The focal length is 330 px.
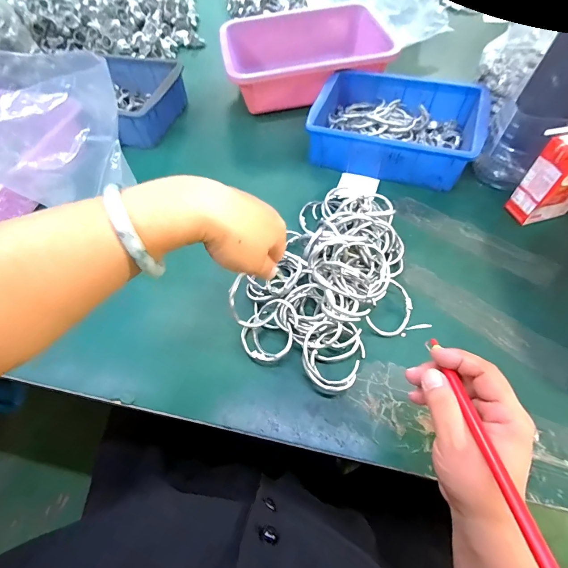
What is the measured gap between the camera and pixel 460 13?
80.7 cm

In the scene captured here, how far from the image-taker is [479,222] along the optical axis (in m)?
0.468

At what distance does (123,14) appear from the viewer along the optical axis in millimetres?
742

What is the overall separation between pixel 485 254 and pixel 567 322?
4.59 inches

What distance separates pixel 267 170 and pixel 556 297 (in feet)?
1.448

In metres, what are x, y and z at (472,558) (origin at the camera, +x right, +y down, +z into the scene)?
(0.130, 0.190, 0.226)

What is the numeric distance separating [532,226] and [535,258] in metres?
0.051

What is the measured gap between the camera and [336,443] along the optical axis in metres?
0.326

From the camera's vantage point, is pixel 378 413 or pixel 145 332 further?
pixel 145 332

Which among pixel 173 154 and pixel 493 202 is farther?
pixel 173 154

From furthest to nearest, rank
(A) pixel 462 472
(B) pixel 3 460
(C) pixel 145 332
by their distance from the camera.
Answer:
1. (B) pixel 3 460
2. (C) pixel 145 332
3. (A) pixel 462 472

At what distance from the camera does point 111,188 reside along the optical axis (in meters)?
0.207

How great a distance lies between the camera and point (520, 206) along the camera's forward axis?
1.490 ft

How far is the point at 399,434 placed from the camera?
32.9 cm

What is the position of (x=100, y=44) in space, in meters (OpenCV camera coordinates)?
(-0.395, -0.512, 0.708)

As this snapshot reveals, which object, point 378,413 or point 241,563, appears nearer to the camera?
point 241,563

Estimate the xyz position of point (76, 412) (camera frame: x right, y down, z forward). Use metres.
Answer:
(-0.717, 0.443, 1.090)

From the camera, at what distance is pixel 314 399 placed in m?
0.351

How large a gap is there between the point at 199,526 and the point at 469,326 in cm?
34.5

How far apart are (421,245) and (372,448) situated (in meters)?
0.267

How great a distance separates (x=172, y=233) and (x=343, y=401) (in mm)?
248

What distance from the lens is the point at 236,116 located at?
630 mm

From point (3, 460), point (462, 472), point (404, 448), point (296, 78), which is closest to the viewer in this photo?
point (462, 472)
